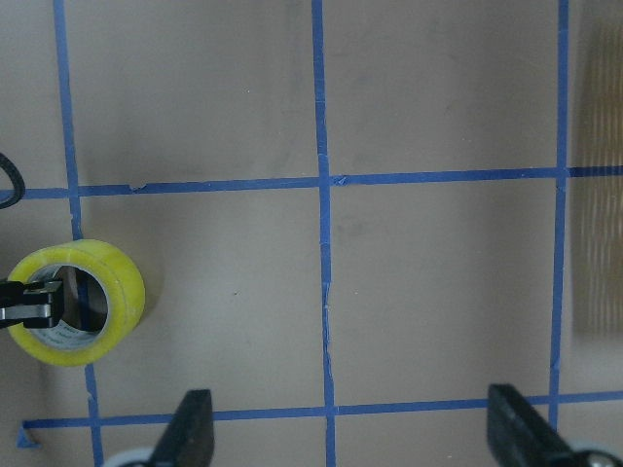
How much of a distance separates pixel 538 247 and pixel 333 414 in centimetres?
27.5

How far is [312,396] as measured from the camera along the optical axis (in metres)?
0.48

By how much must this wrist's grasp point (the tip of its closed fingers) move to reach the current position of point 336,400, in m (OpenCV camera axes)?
(0.012, 0.118, 0.317)

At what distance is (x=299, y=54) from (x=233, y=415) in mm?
373

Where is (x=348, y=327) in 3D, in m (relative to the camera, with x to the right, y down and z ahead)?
(0.037, 0.097, 0.468)

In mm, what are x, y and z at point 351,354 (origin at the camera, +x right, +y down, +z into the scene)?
(40, 126, 471)

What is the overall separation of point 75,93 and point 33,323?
0.22m

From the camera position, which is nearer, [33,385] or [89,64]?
[89,64]

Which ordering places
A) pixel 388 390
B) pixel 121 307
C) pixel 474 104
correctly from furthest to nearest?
1. pixel 388 390
2. pixel 474 104
3. pixel 121 307

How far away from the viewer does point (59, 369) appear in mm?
466

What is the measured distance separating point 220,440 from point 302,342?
5.41 inches

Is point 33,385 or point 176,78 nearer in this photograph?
point 176,78

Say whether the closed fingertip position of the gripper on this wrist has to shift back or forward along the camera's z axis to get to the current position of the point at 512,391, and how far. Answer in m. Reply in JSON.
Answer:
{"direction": "back", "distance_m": 0.022}

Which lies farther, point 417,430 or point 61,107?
point 417,430

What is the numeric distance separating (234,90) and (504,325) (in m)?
0.36

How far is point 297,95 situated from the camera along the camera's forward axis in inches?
17.26

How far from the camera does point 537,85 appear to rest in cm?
44.3

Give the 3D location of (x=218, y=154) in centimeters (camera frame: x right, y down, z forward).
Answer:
(-9.3, -7.8, 44.3)

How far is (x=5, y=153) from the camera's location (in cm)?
43.8

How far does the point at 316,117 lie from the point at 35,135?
10.75 inches

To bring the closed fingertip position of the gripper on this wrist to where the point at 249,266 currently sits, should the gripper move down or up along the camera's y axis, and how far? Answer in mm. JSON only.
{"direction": "up", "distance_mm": 25}

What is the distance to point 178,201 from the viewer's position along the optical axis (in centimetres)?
44.8

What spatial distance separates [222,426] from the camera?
0.48 metres

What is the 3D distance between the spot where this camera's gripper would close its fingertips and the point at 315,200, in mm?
305

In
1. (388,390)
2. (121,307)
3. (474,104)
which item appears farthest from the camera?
(388,390)

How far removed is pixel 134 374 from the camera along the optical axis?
469 millimetres

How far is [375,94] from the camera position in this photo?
1.444ft
